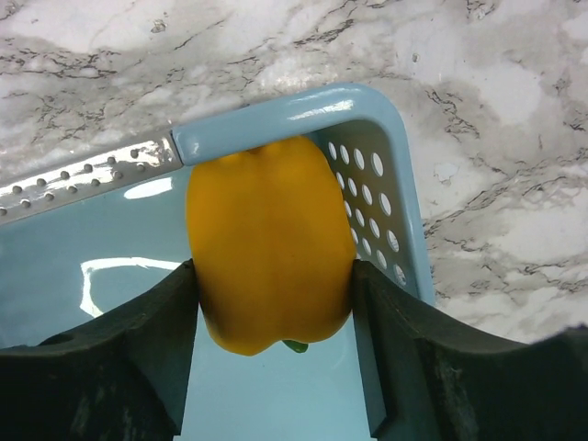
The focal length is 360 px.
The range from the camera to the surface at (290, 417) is 9.5 in.
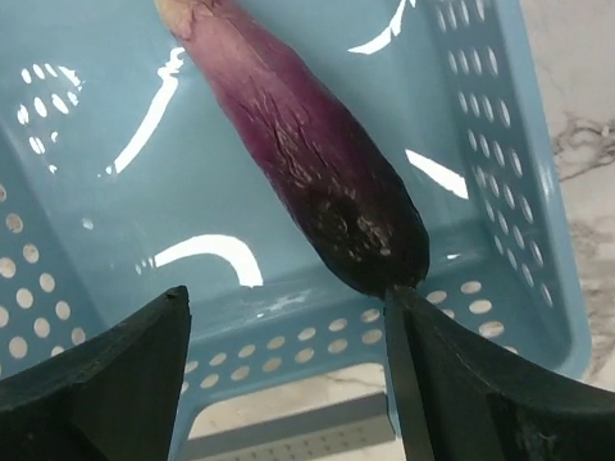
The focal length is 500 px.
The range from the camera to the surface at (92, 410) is 3.3 in.
